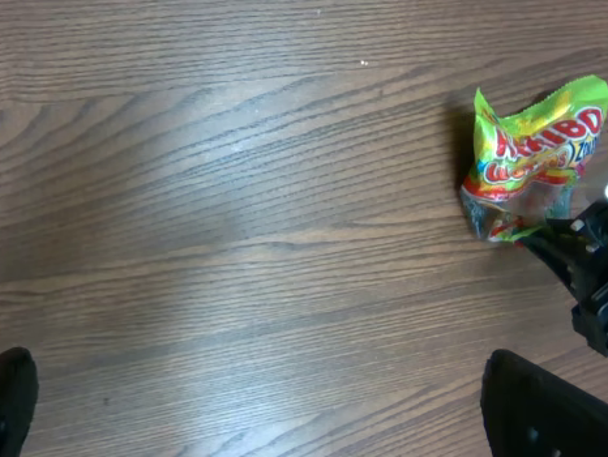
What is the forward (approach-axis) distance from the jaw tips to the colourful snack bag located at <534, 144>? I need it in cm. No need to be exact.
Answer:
approx. 28 centimeters
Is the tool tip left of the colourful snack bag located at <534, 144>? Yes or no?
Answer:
yes
